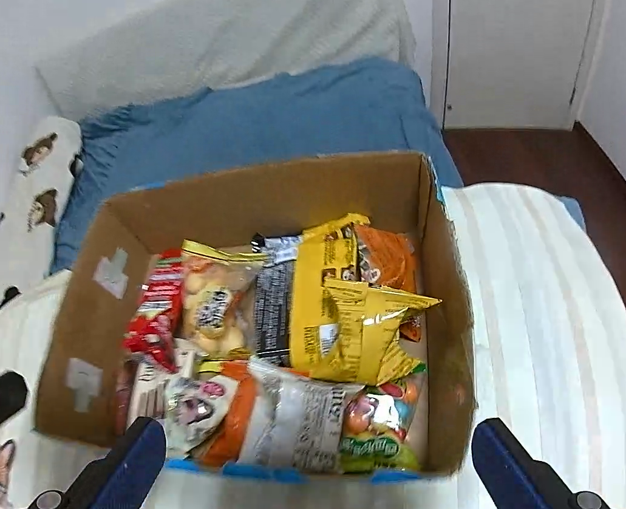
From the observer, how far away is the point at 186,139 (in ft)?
4.001

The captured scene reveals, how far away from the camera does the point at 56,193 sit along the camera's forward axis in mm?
1026

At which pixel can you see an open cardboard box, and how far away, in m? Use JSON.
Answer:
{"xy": [453, 290], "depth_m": 0.269}

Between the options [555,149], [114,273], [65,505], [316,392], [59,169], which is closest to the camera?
[65,505]

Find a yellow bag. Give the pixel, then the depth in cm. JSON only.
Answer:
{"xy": [351, 319], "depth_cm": 29.5}

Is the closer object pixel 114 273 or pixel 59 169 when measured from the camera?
pixel 114 273

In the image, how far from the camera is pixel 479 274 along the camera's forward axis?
1.227 ft

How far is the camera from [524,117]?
5.923 feet

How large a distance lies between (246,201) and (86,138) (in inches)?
51.83

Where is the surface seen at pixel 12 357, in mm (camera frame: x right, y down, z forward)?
(-451, 132, 413)

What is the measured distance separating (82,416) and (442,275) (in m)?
0.373

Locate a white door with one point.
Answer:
(513,10)

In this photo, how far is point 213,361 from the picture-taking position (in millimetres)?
356

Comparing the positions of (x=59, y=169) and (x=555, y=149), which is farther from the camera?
(x=555, y=149)

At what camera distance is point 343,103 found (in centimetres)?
123.9

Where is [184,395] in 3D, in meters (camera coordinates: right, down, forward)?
(-0.121, 0.127, 0.318)

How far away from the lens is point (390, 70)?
4.430 ft

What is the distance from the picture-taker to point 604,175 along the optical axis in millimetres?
1515

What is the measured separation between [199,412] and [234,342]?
0.277 ft

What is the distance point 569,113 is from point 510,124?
0.407 meters

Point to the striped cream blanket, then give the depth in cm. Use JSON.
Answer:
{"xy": [551, 339], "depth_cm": 31.8}
